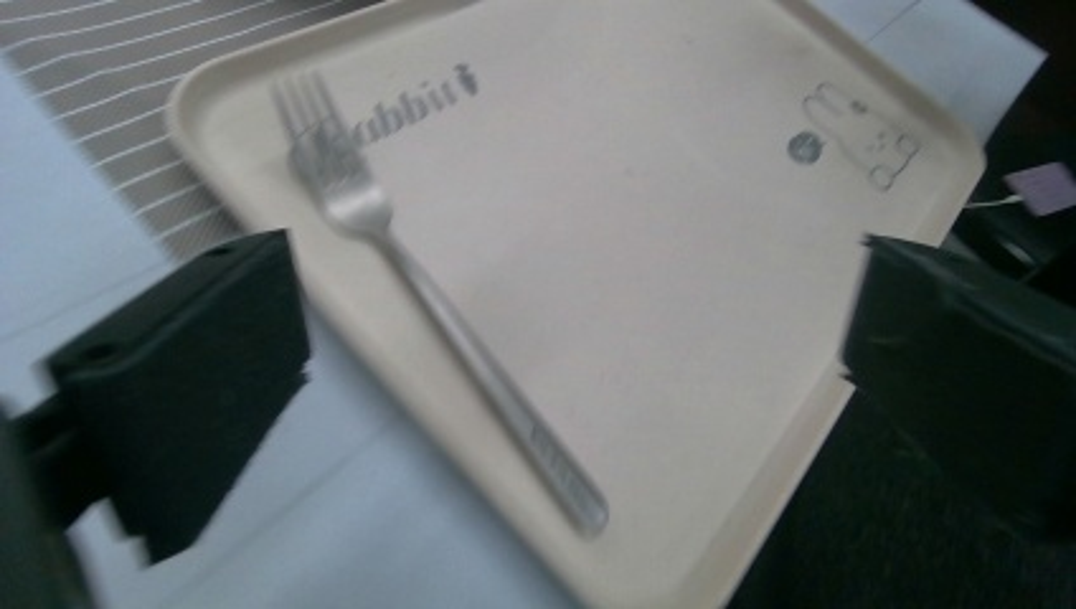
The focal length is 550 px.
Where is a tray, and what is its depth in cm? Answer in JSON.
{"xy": [661, 255], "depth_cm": 24.3}
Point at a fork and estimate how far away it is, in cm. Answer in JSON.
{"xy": [432, 315], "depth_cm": 19.9}
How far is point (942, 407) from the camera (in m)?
0.069
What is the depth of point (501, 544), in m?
0.172
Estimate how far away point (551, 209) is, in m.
0.238
